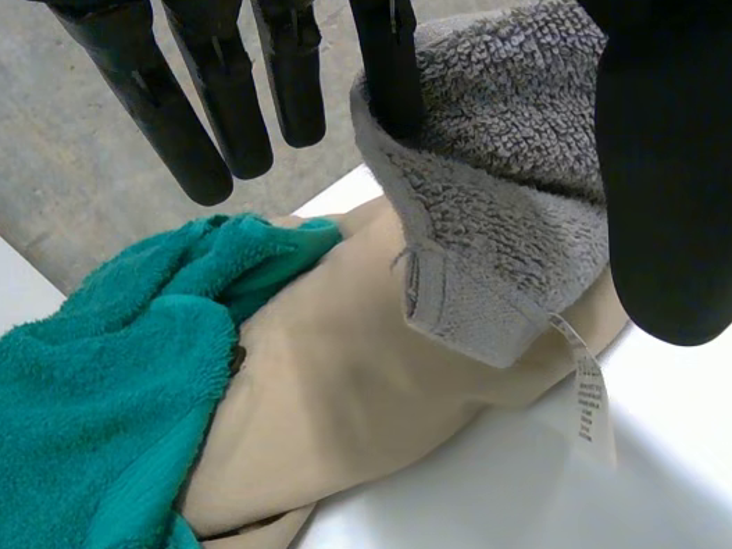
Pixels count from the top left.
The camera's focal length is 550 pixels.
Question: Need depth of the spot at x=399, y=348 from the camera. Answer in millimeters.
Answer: Close to 220 mm.

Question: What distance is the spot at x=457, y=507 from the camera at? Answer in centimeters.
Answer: Roughly 19 cm.

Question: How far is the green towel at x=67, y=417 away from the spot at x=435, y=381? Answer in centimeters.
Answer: Somewhere around 18 cm.

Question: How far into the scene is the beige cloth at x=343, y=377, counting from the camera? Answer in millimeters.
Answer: The camera is 227 mm from the beige cloth at x=343, y=377.

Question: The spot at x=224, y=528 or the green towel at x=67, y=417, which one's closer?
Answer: It looks like the spot at x=224, y=528 is nearer.

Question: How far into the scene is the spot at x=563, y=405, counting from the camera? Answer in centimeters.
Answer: Somewhere near 19 cm.

